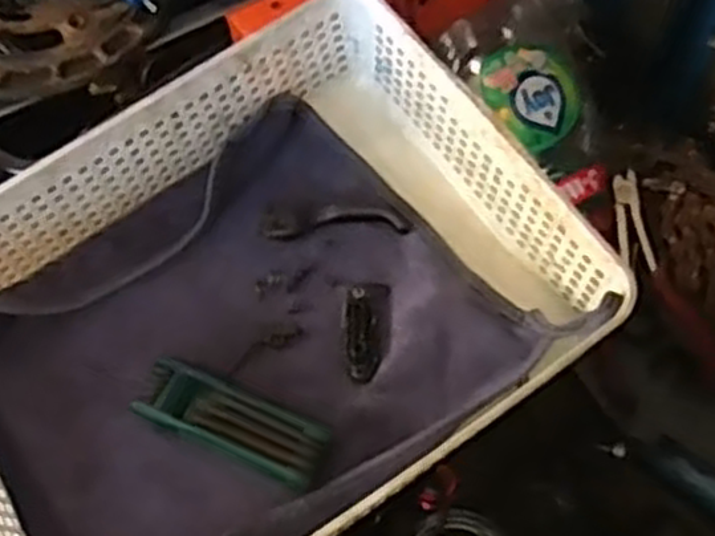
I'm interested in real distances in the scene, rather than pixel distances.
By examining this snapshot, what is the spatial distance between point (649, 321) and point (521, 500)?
0.454ft

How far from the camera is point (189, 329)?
558 mm

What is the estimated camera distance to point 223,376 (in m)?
0.53

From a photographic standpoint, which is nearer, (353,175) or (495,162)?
(495,162)

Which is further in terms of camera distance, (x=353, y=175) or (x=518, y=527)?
(x=353, y=175)

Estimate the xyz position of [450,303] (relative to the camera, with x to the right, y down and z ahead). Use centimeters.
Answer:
(5.0, 1.9, 51.7)

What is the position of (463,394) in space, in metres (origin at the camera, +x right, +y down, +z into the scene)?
(0.056, 0.067, 0.507)

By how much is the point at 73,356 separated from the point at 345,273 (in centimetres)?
16.5

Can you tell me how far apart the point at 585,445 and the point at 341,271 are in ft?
0.55

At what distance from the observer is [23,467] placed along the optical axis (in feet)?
1.69

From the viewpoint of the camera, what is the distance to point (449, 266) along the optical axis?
1.754ft

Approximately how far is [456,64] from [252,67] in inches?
4.76

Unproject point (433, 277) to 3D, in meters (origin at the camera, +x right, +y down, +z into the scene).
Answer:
(0.042, 0.005, 0.526)

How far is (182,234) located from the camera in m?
0.56

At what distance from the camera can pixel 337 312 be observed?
0.55 metres

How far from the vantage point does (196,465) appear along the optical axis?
513 mm

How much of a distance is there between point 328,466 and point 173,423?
0.09 metres

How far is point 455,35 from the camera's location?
0.56m

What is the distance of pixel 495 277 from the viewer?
553 millimetres

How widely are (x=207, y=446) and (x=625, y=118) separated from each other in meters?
0.34
